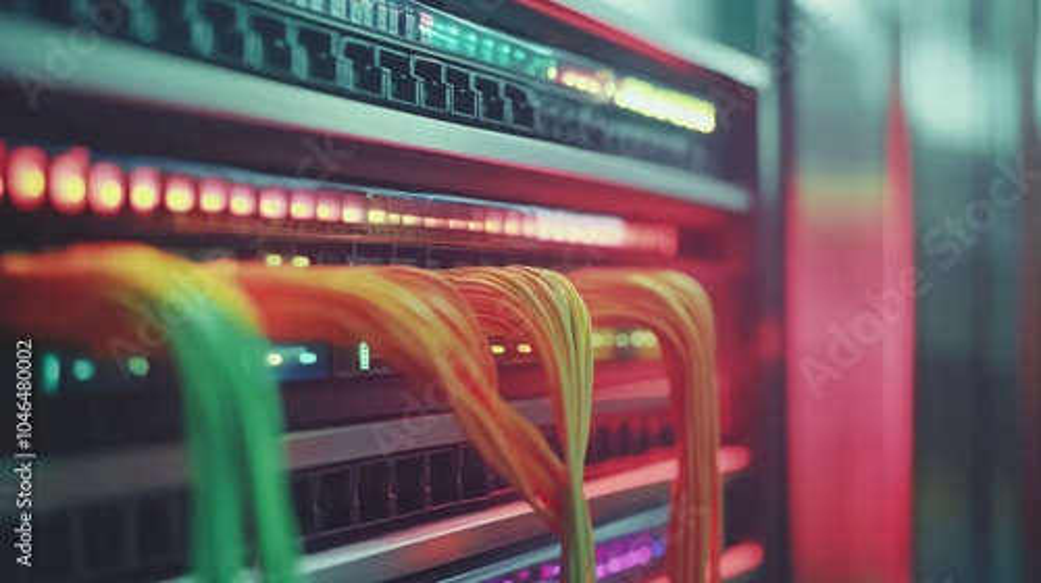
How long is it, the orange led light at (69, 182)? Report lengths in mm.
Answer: 15 mm
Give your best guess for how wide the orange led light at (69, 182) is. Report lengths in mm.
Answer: 9 mm
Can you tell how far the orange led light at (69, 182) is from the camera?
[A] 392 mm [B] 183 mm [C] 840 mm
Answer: [A]
